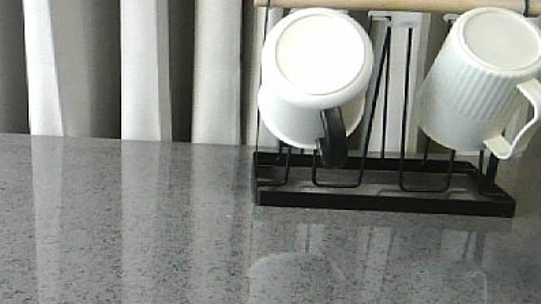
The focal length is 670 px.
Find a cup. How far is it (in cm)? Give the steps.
Position in the image: (491, 59)
Opposite edges: (459, 150), (527, 21)
Size in the image = sqrt((527 - 459)**2 + (150 - 21)**2) = 146 px
Physical size ~ 11.5 cm
Depth = focal length * physical size / size in the image = 670 * 11.5 / 146 = 52.8 cm
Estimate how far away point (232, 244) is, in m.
0.494
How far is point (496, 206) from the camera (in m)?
0.573
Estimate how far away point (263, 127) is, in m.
0.758
